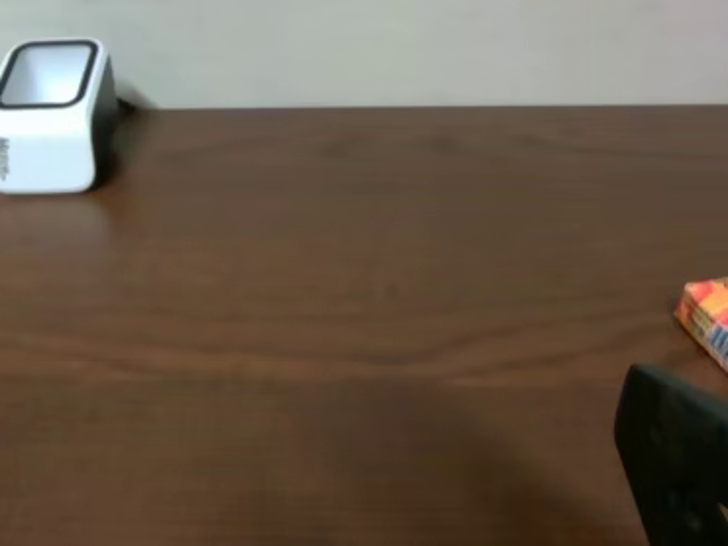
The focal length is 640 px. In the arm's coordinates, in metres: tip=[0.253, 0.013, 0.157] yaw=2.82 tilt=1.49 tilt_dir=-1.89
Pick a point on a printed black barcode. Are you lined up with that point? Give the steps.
Printed black barcode: at (727, 344)
Spot straight below the gripper: below the picture
Offset right in the picture ≈ 0.210 m
Offset up in the picture ≈ 0.172 m
Picture right, in the arm's axes = (cos(yaw), sin(yaw)) = (cos(2.82), sin(2.82)) = (-0.949, 0.316)
Picture up, in the arm's axes = (-sin(yaw), cos(yaw)) = (-0.316, -0.949)
Move = offset right × picture right + offset up × picture up = 0.210 × (-0.949, 0.316) + 0.172 × (-0.316, -0.949) = (-0.254, -0.097) m
Goal = tip + move = (0.253, 0.013) + (-0.254, -0.097) = (-0.001, -0.084) m
Length of the move = √((-0.254)² + (-0.097)²) = 0.272 m
Lined up (within 0.02 m)? 0.272 ≥ 0.02, so no
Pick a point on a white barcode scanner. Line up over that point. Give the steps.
White barcode scanner: at (46, 122)
Spot straight below the gripper: below the picture
Offset right in the picture ≈ -0.180 m
Offset up in the picture ≈ 0.367 m
Picture right, in the arm's axes = (cos(yaw), sin(yaw)) = (cos(2.82), sin(2.82)) = (-0.949, 0.316)
Picture up, in the arm's axes = (-sin(yaw), cos(yaw)) = (-0.316, -0.949)
Move = offset right × picture right + offset up × picture up = -0.180 × (-0.949, 0.316) + 0.367 × (-0.316, -0.949) = (0.055, -0.405) m
Goal = tip + move = (0.253, 0.013) + (0.055, -0.405) = (0.308, -0.392) m
Length of the move = √(0.055² + (-0.405)²) = 0.409 m
Already lined up (within 0.02 m)? 0.409 ≥ 0.02, so no
